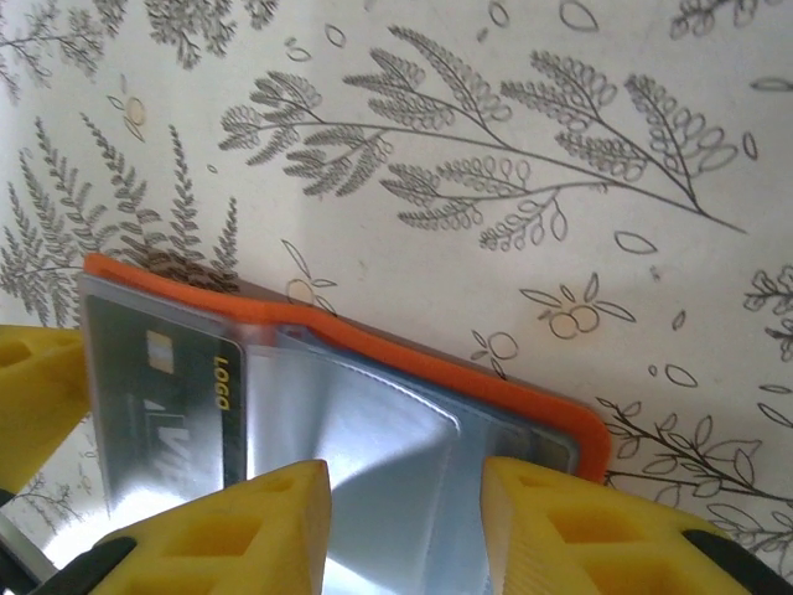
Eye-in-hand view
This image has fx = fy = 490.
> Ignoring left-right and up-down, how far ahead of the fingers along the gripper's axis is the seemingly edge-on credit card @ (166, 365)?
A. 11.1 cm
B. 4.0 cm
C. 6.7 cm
B.
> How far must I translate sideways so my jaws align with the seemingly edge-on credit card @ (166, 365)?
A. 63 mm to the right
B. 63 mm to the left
B.
